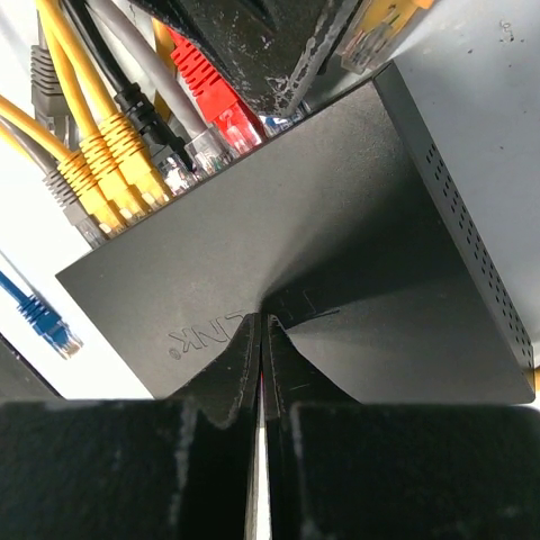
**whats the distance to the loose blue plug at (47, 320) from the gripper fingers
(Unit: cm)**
17.6 cm away.

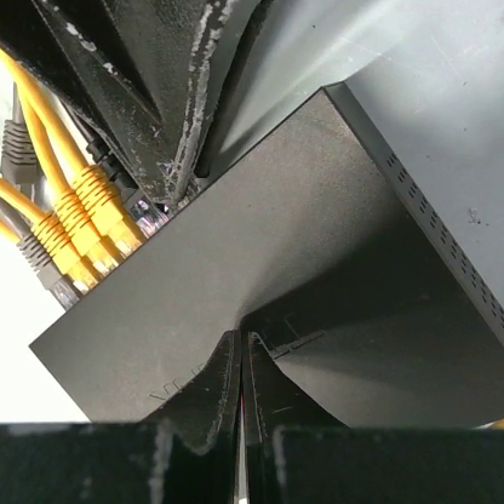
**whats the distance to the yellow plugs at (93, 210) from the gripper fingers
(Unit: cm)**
7.3 cm away.

